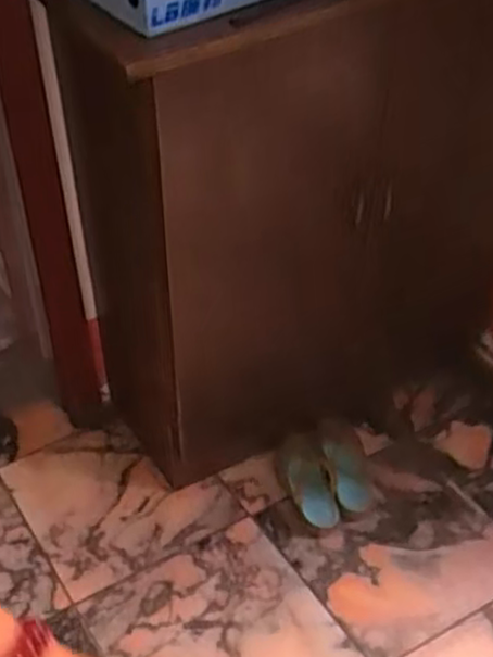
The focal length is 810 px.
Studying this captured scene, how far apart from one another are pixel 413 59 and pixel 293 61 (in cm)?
25.4

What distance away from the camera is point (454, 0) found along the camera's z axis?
4.354 ft

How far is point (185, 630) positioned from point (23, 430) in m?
0.581

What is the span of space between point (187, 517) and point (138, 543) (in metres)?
0.111

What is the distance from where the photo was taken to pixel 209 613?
1433mm

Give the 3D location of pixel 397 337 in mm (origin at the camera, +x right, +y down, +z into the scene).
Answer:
(301, 26, 1696)

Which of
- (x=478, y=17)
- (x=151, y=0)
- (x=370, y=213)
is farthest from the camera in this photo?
(x=370, y=213)

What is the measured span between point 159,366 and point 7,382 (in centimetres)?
38.1

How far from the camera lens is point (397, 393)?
1775mm

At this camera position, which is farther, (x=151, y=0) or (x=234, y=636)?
(x=234, y=636)

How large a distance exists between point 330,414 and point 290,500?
208mm

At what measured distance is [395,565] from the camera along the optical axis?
1.515 m

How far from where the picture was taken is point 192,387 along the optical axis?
1.647 metres

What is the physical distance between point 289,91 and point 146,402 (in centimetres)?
71.7

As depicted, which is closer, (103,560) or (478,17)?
(478,17)

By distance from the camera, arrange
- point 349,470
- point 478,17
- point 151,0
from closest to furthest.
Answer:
point 151,0 < point 478,17 < point 349,470

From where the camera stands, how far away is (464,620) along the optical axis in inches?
56.36

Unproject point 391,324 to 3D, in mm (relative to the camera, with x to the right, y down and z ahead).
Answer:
(284, 1, 1677)

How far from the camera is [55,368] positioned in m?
1.751

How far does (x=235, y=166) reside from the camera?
1.327 meters

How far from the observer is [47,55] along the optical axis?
1.317 meters

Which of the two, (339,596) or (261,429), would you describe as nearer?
(339,596)

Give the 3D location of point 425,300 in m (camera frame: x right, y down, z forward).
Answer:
(0.346, -0.045, 1.674)
